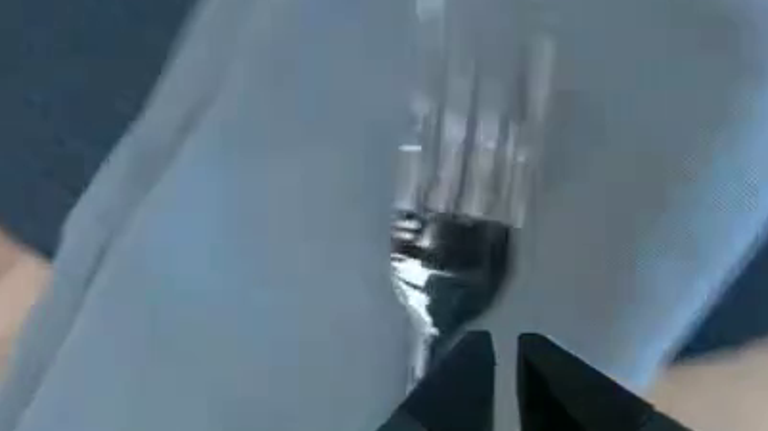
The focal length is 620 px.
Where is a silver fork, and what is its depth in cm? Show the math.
Pixel: (479, 110)
Edges: (399, 189), (527, 203)
Span in the image = √((527 − 399)² + (203 − 189)²) = 129 px
Real span ≈ 2.8 cm
Distance = focal length × real span ÷ span in the image = 620 × 2.8 ÷ 129 = 13.5 cm
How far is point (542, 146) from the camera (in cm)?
13.4
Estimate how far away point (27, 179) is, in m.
0.157
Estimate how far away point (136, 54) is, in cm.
15.0
